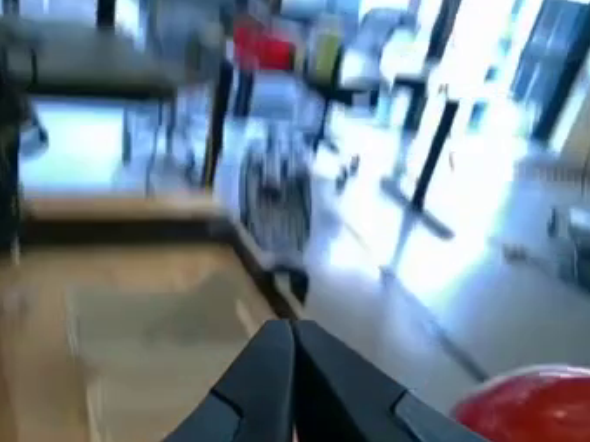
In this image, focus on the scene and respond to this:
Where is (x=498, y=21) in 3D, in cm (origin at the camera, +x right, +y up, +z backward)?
(153.2, 151.1, -451.7)

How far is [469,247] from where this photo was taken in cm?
320.0

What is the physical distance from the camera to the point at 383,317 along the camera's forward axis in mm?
2388

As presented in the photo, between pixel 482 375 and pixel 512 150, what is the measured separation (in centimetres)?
300.5

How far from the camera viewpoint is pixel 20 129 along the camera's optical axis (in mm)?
557

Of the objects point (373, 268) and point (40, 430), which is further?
point (373, 268)

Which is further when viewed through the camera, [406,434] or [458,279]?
[458,279]

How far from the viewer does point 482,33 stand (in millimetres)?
4552

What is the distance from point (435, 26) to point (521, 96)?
0.938m

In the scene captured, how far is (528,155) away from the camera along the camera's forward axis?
4.752 meters

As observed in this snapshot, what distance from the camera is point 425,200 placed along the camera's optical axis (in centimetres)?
361.6

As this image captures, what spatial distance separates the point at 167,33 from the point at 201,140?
77.4cm

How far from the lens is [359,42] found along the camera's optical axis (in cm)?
343.3

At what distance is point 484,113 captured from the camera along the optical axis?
188.35 inches

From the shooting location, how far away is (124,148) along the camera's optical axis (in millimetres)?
3242

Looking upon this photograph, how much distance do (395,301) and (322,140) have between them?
63.93 inches

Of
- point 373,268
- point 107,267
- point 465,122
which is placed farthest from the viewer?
point 465,122

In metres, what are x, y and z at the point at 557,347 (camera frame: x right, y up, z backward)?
(1.114, -0.543, -2.496)

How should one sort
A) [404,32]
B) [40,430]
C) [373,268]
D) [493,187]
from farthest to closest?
[404,32]
[493,187]
[373,268]
[40,430]

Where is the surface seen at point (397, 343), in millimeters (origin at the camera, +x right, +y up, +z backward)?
(396, -483, -2243)

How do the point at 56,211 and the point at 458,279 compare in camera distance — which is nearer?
the point at 56,211

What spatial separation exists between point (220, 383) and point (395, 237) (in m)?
3.090

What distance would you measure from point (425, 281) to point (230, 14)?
1.530 m
